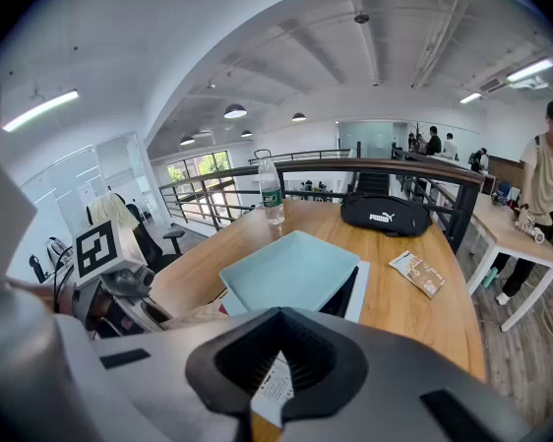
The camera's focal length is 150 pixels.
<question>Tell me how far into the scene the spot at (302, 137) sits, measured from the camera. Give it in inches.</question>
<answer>About 210.9 inches.</answer>
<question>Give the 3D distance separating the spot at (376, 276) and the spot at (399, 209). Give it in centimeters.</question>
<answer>About 31.2 centimeters.</answer>
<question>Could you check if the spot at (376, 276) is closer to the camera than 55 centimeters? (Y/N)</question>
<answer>Y.</answer>
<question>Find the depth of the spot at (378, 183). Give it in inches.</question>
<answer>About 165.8 inches.</answer>
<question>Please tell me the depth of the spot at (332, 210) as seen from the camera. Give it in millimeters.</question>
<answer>About 744 millimeters.</answer>
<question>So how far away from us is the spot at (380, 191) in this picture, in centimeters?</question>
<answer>About 417.8 centimeters.</answer>
